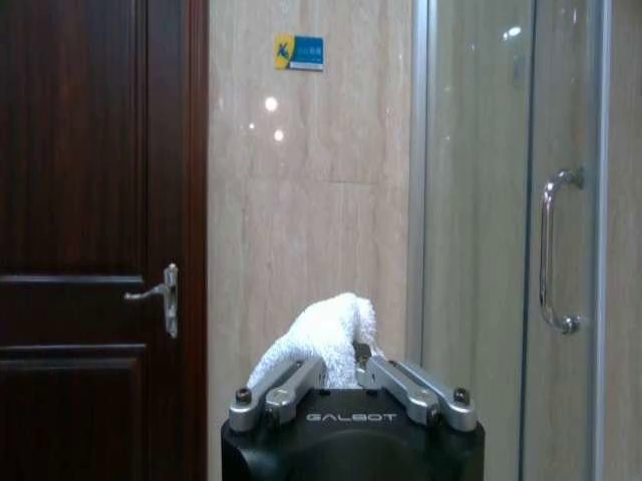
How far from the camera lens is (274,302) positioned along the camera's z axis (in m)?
0.821

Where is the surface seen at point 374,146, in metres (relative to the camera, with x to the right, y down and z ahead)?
(0.132, -0.193, 0.836)

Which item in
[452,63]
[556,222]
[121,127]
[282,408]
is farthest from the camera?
[121,127]

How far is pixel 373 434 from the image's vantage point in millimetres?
115

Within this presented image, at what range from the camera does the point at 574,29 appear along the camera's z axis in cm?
43.0

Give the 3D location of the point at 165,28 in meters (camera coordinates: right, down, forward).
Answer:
(-0.424, -0.440, 0.869)

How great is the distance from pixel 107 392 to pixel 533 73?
109.9cm

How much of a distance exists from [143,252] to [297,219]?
43.2 cm

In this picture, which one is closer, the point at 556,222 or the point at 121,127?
the point at 556,222

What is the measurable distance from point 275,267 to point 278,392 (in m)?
0.697

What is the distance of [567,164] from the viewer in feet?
1.416

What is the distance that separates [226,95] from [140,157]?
0.282 meters

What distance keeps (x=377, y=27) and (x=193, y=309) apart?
704 mm

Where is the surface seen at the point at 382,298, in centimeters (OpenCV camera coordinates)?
(15.4, 10.0, 84.4)

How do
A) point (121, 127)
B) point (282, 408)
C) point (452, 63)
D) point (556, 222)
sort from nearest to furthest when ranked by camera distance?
point (282, 408), point (556, 222), point (452, 63), point (121, 127)

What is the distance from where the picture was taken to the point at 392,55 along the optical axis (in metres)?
0.836

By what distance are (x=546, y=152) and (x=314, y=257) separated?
0.517 m

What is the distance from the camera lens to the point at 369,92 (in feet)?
2.735

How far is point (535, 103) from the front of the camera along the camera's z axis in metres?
0.465

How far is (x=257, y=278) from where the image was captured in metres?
0.817

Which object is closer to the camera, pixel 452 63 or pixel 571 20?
pixel 571 20

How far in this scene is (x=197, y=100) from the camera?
78.2 centimetres

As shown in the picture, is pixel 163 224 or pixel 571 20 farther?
pixel 163 224
